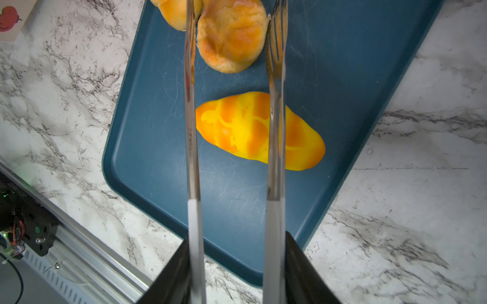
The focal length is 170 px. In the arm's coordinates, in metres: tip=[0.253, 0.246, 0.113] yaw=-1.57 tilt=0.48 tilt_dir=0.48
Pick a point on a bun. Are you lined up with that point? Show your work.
Bun: at (231, 36)
Going straight down, the gripper lands at: (258, 192)
Offset right in the image ≈ -0.020 m
Offset up in the image ≈ 0.138 m
Image right, in the arm's axes = (cos(yaw), sin(yaw)) = (cos(-1.57), sin(-1.57)) = (0.001, -1.000)
Image up, in the arm's axes = (-sin(yaw), cos(yaw)) = (1.000, 0.001)
Move = offset right · image right + offset up · image up = -0.020 · (0.001, -1.000) + 0.138 · (1.000, 0.001) = (0.138, 0.020) m
Target = tip + move = (0.253, 0.246) + (0.138, 0.020) = (0.391, 0.266) m
Distance to move = √(0.138² + 0.020²) = 0.139 m
Lined up (within 0.02 m)? 0.139 ≥ 0.02, so no
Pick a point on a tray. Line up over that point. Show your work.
Tray: at (157, 158)
Going straight down, the gripper lands at: (258, 192)
Offset right in the image ≈ -0.131 m
Offset up in the image ≈ 0.031 m
Image right, in the arm's axes = (cos(yaw), sin(yaw)) = (cos(-1.57), sin(-1.57)) = (0.001, -1.000)
Image up, in the arm's axes = (-sin(yaw), cos(yaw)) = (1.000, 0.001)
Move = offset right · image right + offset up · image up = -0.131 · (0.001, -1.000) + 0.031 · (1.000, 0.001) = (0.031, 0.131) m
Target = tip + move = (0.253, 0.246) + (0.031, 0.131) = (0.284, 0.377) m
Distance to move = √(0.031² + 0.131²) = 0.135 m
Lined up to begin with (within 0.02 m)? 0.135 ≥ 0.02, so no
